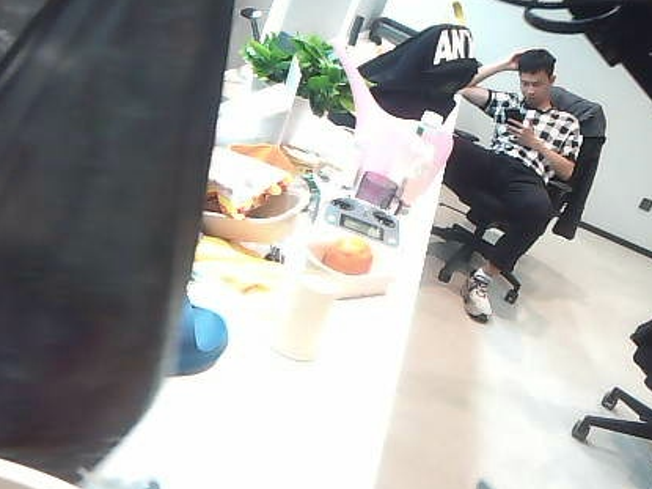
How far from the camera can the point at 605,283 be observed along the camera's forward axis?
14.630 feet

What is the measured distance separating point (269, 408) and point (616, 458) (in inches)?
86.77

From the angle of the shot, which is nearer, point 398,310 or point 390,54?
point 398,310

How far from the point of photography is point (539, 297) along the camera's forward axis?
149.64 inches

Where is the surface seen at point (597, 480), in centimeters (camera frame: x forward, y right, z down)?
(242.2, 93.4, 81.1)

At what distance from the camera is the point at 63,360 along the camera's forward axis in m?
0.405

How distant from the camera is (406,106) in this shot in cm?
205.2

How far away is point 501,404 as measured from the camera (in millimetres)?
2646

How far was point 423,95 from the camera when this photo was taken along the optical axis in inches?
80.76

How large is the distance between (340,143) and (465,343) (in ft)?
5.258

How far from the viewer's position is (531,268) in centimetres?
420.9

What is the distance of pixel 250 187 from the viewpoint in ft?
3.403

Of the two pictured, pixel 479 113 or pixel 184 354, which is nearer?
pixel 184 354

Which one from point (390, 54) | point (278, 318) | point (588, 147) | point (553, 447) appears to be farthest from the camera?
point (588, 147)

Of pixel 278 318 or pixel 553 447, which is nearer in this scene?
pixel 278 318

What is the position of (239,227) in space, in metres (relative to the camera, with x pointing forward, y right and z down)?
(1.032, -0.123, -0.025)

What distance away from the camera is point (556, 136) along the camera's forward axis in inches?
145.43

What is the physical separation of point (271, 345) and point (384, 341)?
194 millimetres

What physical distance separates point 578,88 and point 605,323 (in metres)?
1.864

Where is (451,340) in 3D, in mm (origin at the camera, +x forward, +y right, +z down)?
(2979, 529, 404)

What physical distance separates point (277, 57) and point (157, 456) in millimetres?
1080

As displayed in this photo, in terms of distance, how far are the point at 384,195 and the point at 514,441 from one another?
1376 mm

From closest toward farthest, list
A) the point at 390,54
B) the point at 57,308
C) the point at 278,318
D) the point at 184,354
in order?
the point at 57,308 < the point at 184,354 < the point at 278,318 < the point at 390,54
